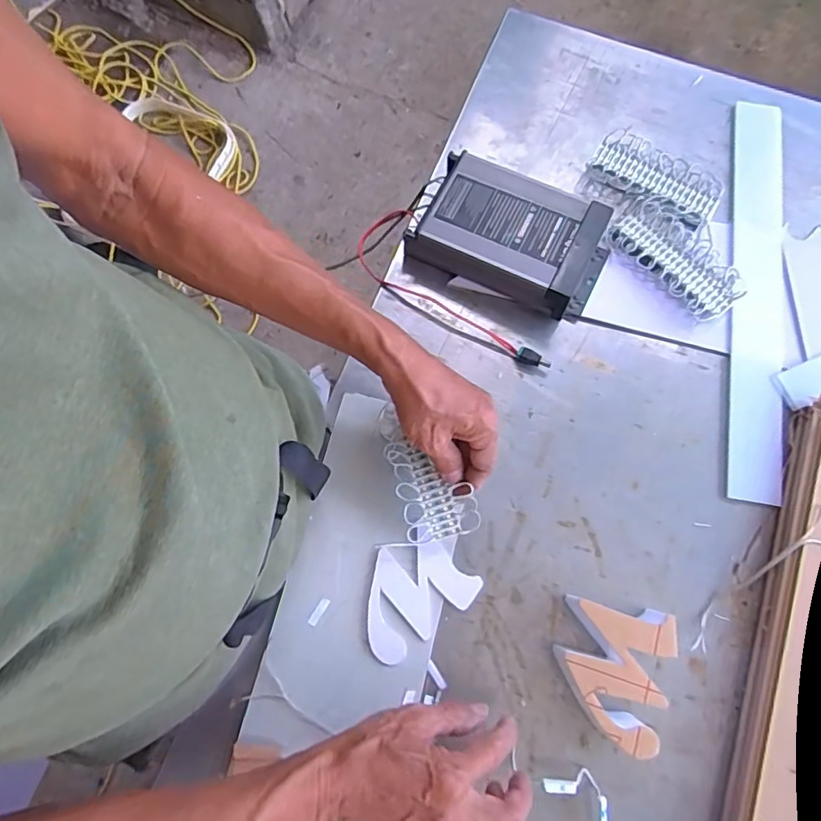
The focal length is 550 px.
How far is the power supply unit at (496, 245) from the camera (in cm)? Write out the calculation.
Edges: (432, 199), (601, 271)
True span ≈ 18.7 cm
Span in pixels = √((601 − 432)² + (271 − 199)²) = 184 px
Distance from the camera = focal length × true span / span in pixels = 550 × 18.7 / 184 = 55.9 cm
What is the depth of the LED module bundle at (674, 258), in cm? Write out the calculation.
Edges: (621, 205), (739, 299)
True span ≈ 15.6 cm
Span in pixels = √((739 − 621)² + (299 − 205)²) = 151 px
Distance from the camera = focal length × true span / span in pixels = 550 × 15.6 / 151 = 56.8 cm
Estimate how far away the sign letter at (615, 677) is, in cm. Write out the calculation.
Edges: (661, 613), (634, 757)
True span ≈ 12.2 cm
Span in pixels = √((661 − 634)² + (757 − 613)²) = 147 px
Distance from the camera = focal length × true span / span in pixels = 550 × 12.2 / 147 = 45.6 cm
